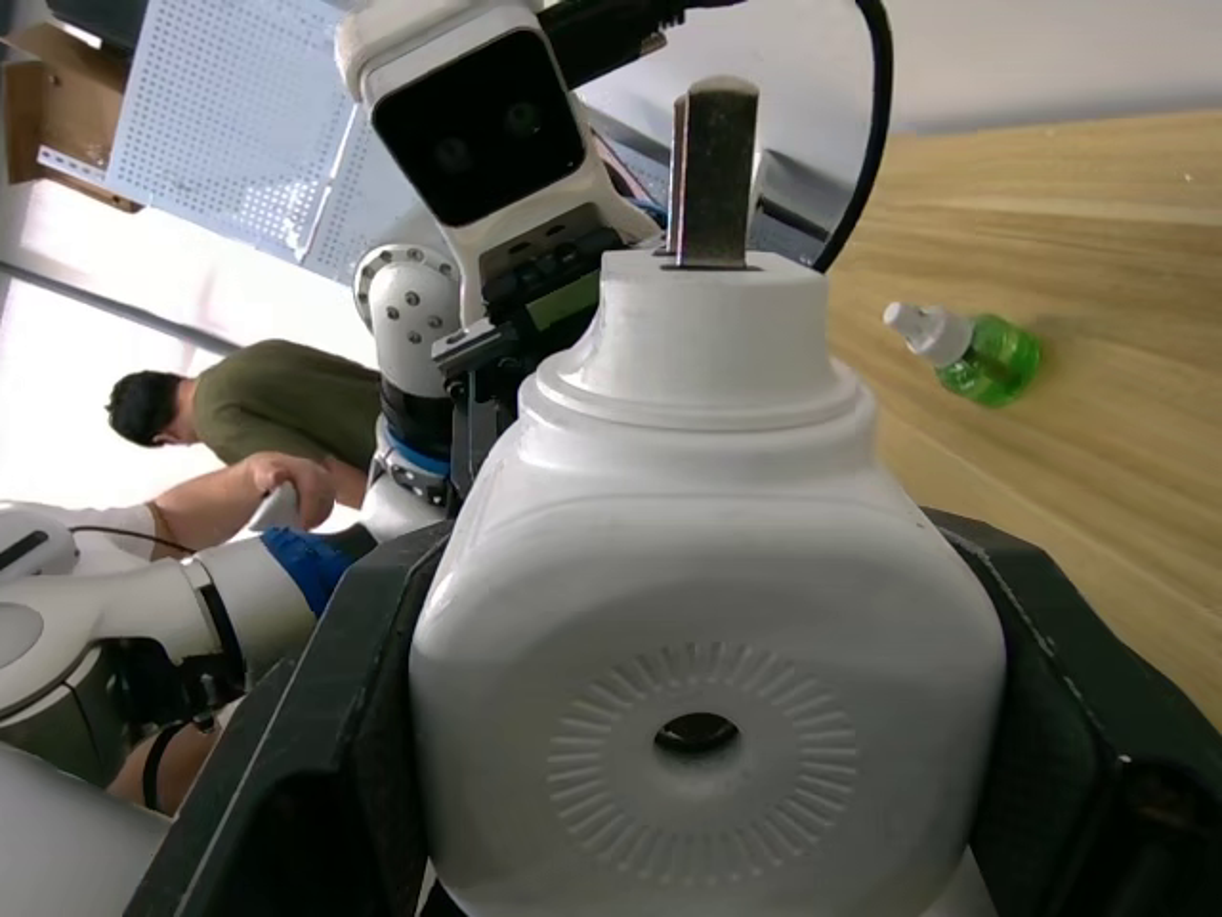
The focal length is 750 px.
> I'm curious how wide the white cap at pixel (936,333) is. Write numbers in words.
One inch
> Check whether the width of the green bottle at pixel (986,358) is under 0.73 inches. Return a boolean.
False
